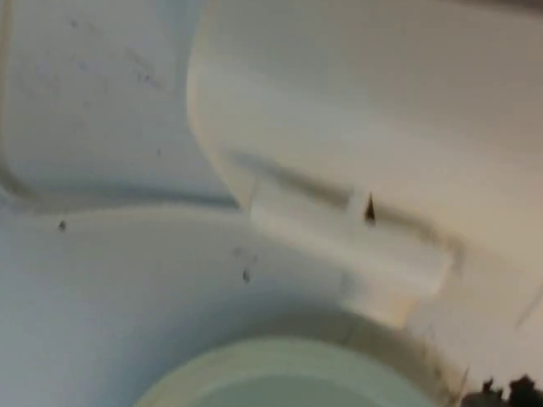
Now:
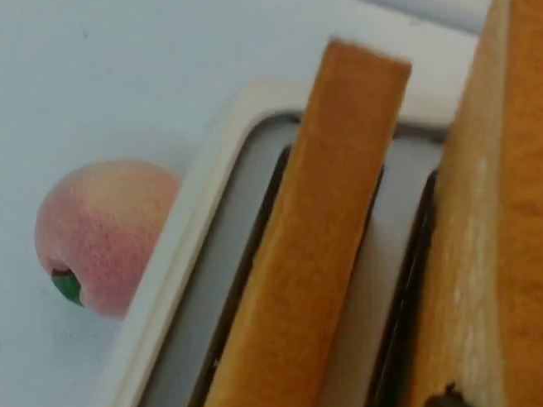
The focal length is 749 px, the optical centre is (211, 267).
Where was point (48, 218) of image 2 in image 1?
out of view
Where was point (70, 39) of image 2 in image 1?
out of view
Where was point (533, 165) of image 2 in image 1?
out of view
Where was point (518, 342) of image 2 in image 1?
out of view
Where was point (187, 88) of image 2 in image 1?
out of view
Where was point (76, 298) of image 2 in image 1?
out of view
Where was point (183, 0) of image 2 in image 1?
out of view
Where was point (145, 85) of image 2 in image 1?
out of view
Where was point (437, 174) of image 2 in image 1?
out of view
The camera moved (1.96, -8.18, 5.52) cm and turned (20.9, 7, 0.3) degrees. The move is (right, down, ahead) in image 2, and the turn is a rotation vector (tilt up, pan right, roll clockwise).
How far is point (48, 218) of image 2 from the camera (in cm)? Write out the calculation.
Same point in image 1: out of view, so can't triangulate
Estimated depth ≈ 36.4 cm
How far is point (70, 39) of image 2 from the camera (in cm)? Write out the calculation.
Same point in image 1: out of view, so can't triangulate
Estimated depth ≈ 52.8 cm
